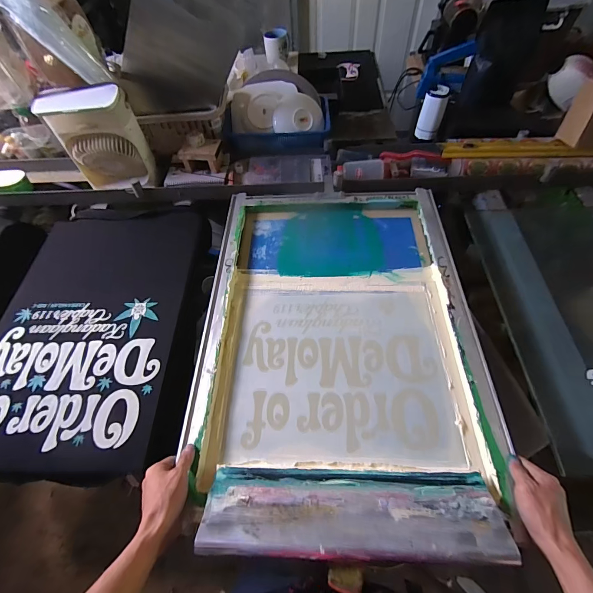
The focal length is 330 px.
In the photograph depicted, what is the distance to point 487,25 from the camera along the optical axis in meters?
0.950

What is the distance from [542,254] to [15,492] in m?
2.389

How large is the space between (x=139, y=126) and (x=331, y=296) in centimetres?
74.2

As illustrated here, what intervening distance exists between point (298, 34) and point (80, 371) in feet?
7.641

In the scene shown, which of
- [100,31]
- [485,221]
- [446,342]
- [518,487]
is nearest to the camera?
[518,487]

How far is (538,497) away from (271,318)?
0.512 metres

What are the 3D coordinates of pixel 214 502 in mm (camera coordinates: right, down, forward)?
(-117, 295, 475)

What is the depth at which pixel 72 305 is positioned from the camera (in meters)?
0.789

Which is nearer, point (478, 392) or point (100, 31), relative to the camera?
point (478, 392)

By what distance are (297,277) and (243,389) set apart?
0.287m

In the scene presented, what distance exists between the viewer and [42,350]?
717 millimetres

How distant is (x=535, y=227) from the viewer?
1.354 m

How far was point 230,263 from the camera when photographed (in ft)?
2.561

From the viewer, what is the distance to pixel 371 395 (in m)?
0.601

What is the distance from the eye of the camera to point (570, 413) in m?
0.605

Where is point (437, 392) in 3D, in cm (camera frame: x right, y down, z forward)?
(25.3, 17.3, 59.5)

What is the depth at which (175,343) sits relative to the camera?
716 millimetres

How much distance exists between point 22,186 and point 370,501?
1.341m

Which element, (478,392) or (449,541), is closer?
(449,541)

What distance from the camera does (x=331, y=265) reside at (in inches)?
31.59

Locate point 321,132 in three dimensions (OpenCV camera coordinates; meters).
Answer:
(0.077, -0.495, 0.997)

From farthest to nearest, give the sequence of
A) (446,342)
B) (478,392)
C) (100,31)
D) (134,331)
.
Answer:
1. (100,31)
2. (134,331)
3. (446,342)
4. (478,392)
